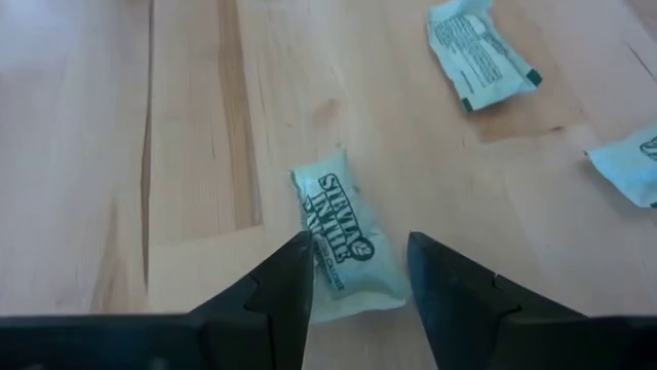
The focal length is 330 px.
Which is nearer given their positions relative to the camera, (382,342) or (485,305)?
(485,305)

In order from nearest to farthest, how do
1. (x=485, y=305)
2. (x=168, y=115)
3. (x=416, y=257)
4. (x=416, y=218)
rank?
(x=485, y=305) < (x=416, y=257) < (x=416, y=218) < (x=168, y=115)

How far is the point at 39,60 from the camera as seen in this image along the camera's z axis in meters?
0.16

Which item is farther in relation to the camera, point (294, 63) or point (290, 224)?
point (294, 63)

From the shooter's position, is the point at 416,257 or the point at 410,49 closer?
the point at 416,257

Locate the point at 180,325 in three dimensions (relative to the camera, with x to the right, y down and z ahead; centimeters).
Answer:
(-1.6, 1.4, 3.5)

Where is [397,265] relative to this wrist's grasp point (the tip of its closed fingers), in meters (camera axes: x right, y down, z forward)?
(0.012, 0.007, 0.000)

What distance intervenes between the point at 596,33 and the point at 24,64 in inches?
10.62

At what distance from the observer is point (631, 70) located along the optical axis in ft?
0.45

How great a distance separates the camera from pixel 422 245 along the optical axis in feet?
0.31

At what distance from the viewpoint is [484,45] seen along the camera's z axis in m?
0.14

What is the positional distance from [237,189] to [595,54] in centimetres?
16.0

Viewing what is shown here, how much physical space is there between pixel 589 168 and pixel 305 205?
0.10 metres

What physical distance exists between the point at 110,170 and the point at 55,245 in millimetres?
34

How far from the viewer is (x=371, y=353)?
10.2 cm

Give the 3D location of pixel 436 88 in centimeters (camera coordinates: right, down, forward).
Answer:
(4.4, -4.2, 13.9)

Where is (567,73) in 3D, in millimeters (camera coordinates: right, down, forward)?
(98, -48, 137)

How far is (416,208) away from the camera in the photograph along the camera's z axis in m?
0.12

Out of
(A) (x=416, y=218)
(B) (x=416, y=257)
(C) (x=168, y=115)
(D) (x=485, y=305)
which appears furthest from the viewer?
(C) (x=168, y=115)

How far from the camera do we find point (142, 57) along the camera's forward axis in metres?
0.16

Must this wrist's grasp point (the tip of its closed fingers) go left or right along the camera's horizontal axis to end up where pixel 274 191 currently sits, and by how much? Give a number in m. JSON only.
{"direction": "left", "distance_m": 0.032}

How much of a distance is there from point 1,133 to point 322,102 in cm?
14.4

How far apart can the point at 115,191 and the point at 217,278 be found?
0.06m

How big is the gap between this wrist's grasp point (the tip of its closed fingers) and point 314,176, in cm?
2.9

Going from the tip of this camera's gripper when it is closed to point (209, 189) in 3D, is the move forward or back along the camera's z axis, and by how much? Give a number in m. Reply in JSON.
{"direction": "forward", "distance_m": 0.019}

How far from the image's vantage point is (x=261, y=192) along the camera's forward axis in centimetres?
12.6

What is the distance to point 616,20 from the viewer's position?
0.481ft
